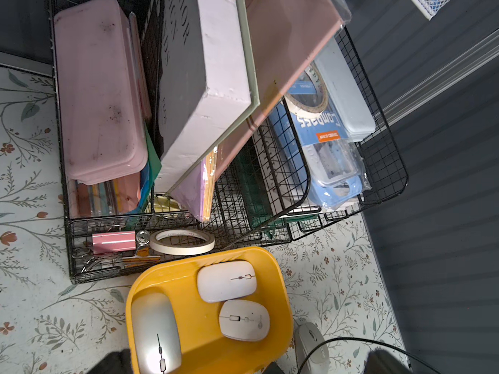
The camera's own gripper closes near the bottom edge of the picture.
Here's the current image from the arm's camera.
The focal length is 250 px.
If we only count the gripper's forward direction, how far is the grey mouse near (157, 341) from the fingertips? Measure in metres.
0.160 metres ahead.

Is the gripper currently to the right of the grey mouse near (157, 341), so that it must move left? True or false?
True.

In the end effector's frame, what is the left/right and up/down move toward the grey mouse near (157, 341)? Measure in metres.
It's 0.111 metres left and 0.187 metres down in the gripper's frame.

